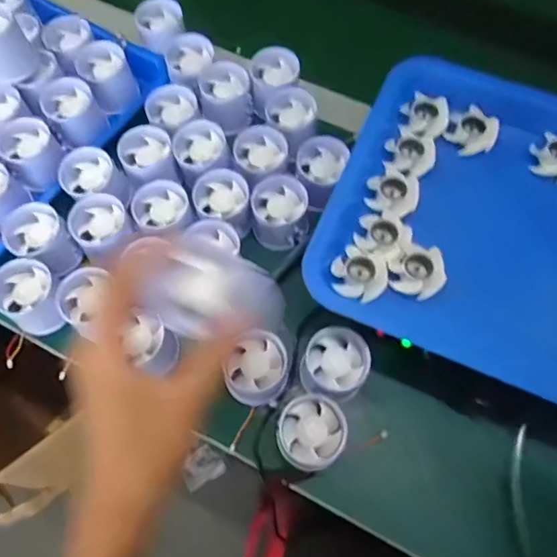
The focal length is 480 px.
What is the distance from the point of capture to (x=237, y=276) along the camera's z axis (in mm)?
444

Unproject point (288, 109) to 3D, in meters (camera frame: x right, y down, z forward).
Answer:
(0.010, -0.172, 0.492)

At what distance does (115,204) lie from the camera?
44.7 cm

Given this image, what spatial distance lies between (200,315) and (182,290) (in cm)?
1.8

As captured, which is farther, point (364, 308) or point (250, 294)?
point (250, 294)

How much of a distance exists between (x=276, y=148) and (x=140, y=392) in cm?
30.9

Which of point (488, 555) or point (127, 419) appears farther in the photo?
point (488, 555)

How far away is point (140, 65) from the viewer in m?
0.536

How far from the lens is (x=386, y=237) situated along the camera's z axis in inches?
15.66

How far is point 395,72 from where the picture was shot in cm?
43.1

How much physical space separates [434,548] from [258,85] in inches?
17.93

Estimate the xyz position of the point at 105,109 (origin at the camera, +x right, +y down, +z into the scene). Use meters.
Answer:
(-0.186, -0.181, 0.512)

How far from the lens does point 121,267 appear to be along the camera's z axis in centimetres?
24.5

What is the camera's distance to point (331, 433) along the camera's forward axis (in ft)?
1.240

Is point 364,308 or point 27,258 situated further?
point 27,258

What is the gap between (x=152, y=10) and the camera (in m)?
0.535

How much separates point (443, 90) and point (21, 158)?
40.7 centimetres

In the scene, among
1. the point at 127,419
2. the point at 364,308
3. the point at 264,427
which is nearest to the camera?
the point at 127,419

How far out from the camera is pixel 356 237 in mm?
400

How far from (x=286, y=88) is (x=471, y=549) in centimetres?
44.9

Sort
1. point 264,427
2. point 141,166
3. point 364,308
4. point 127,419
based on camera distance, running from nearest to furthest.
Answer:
1. point 127,419
2. point 364,308
3. point 264,427
4. point 141,166

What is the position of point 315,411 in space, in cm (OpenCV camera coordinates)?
(2.9, 10.7, 38.8)

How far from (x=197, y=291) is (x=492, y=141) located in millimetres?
317
